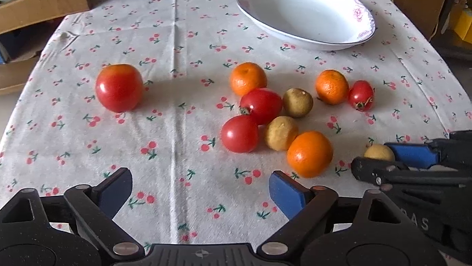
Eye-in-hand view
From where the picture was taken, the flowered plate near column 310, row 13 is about 12.2 in away.
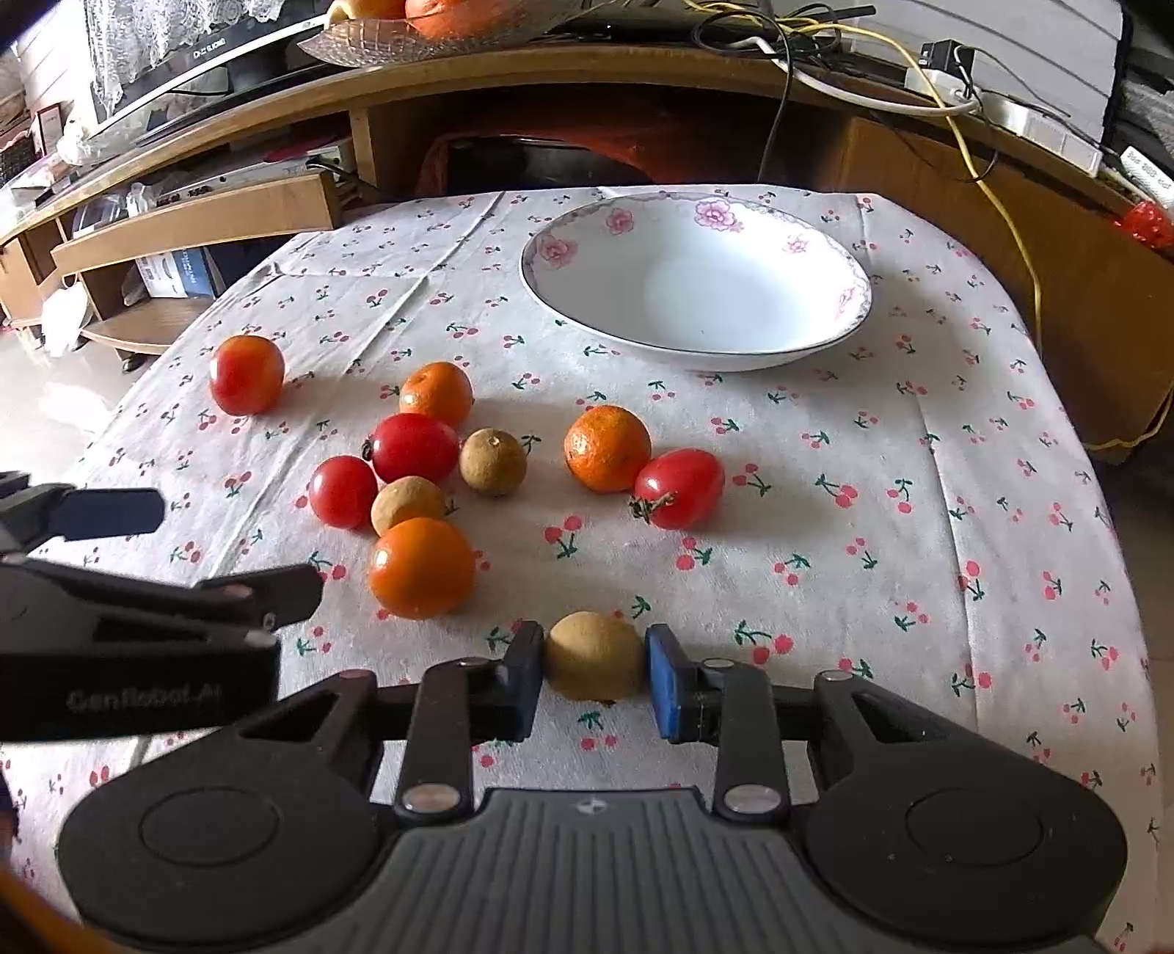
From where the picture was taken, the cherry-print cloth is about 7.6 in away.
